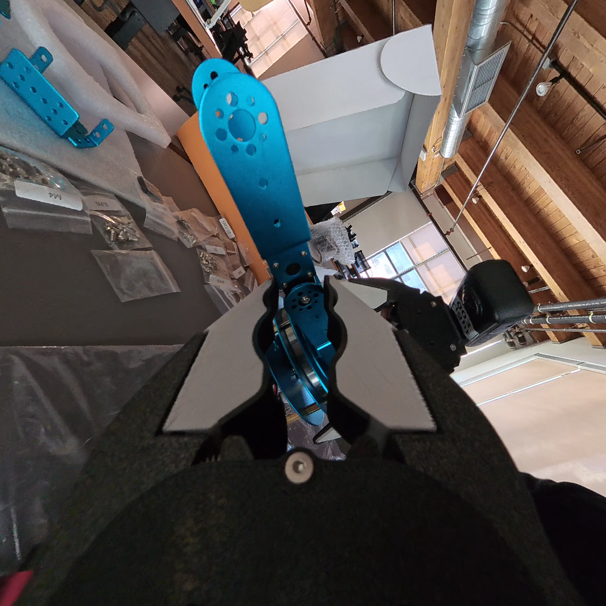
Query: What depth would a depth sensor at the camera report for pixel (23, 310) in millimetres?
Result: It's 125 mm away.
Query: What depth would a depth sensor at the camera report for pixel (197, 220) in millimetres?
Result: It's 309 mm away.
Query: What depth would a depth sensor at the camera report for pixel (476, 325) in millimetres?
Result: It's 196 mm away.
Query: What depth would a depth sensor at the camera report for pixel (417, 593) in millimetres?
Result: It's 38 mm away.
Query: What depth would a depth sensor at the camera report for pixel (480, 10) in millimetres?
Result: It's 2213 mm away.
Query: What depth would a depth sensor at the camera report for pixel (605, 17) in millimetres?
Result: It's 1861 mm away.
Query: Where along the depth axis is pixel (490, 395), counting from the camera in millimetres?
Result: Depth: 3926 mm.
